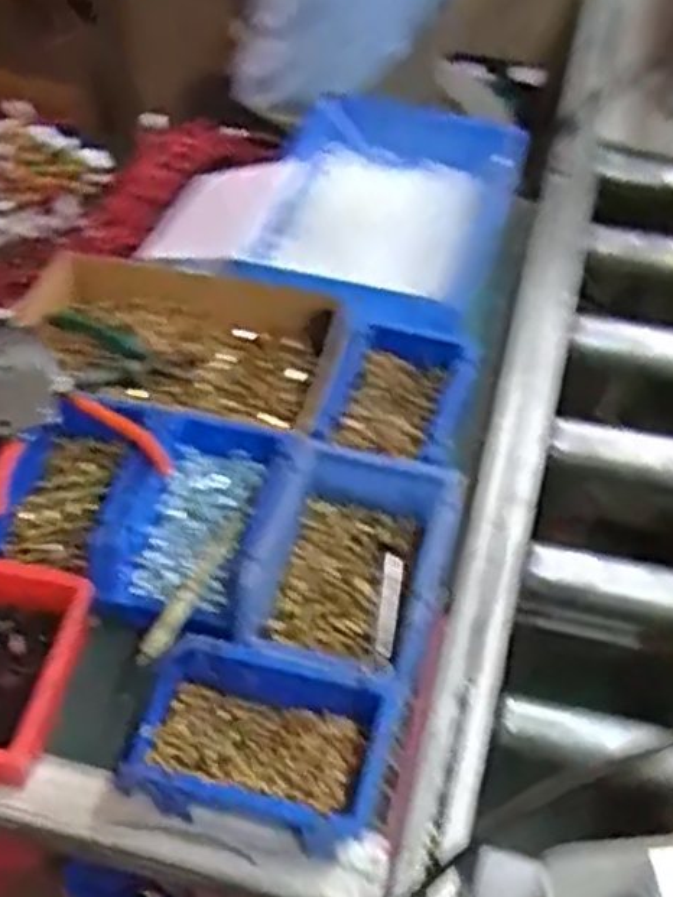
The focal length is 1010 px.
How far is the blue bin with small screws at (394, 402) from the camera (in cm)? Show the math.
Edge pixels: (330, 382), (463, 419)
Real size ≈ 11.1 cm
Size in pixels = √((463 - 330)² + (419 - 382)²) = 138 px
Distance from the camera = focal length · real size / size in pixels = 1010 · 11.1 / 138 = 81.2 cm
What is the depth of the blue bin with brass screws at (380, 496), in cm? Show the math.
Edge pixels: (364, 454), (312, 664)
Real size ≈ 15.2 cm
Size in pixels = √((364 - 312)² + (664 - 454)²) = 216 px
Distance from the camera = focal length · real size / size in pixels = 1010 · 15.2 / 216 = 71.1 cm
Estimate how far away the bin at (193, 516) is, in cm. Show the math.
Edge pixels: (225, 420), (146, 629)
Real size ≈ 16.2 cm
Size in pixels = √((225 - 146)² + (629 - 420)²) = 223 px
Distance from the camera = focal length · real size / size in pixels = 1010 · 16.2 / 223 = 73.4 cm
